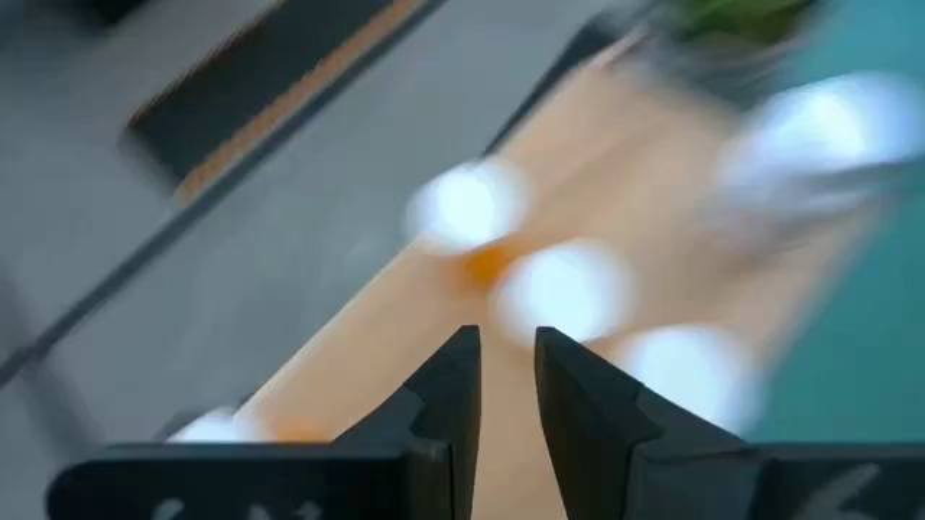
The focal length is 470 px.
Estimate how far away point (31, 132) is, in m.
1.858
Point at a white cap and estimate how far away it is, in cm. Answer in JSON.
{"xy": [564, 291], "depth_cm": 20.1}
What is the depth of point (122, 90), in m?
1.864
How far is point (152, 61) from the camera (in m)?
1.905
